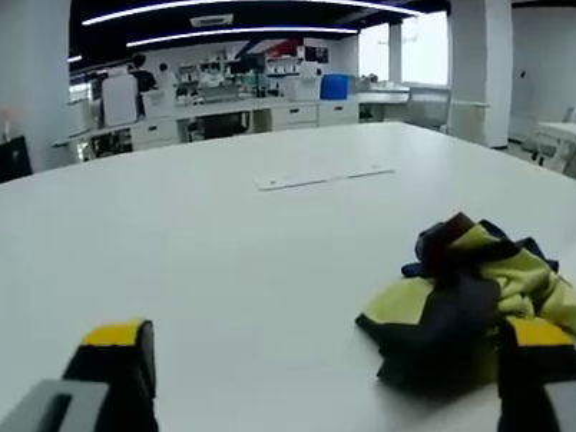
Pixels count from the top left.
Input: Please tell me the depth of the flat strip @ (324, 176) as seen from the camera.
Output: roughly 61.9 cm
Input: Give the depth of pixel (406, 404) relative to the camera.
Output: roughly 16.9 cm
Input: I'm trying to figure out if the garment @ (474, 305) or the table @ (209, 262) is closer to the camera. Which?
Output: the garment
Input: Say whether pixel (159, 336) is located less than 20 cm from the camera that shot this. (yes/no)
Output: no
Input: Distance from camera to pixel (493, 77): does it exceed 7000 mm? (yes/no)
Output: no
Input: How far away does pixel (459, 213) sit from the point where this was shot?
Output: roughly 22.4 cm
